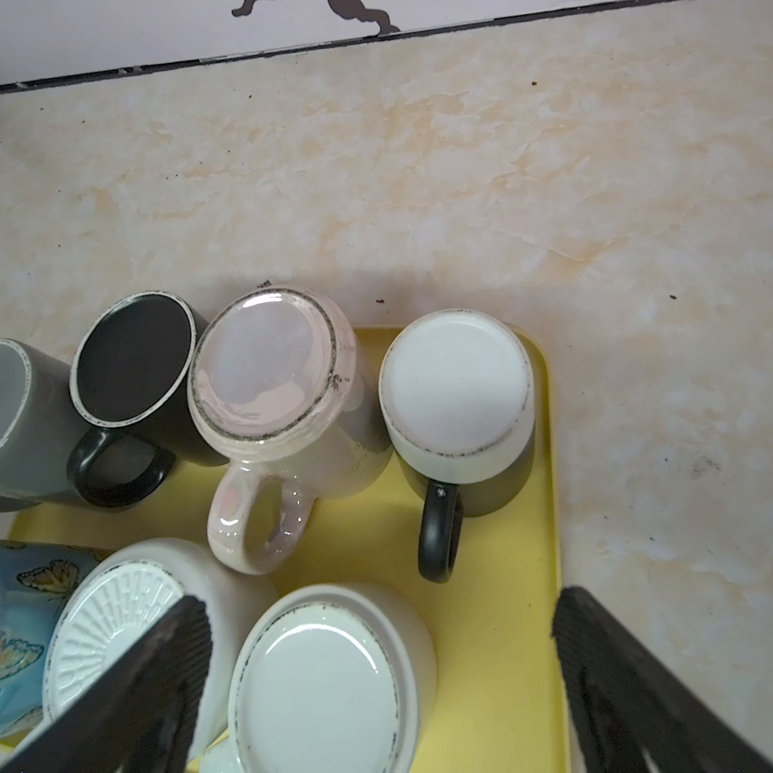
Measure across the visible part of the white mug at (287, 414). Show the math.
True span ≈ 13.7 cm
Endpoints: (269, 287), (304, 526)
Span in the image = √((304 - 269)² + (526 - 287)²) = 242 px
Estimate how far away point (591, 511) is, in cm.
25.4
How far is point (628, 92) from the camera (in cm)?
36.8
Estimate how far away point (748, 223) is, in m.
0.301
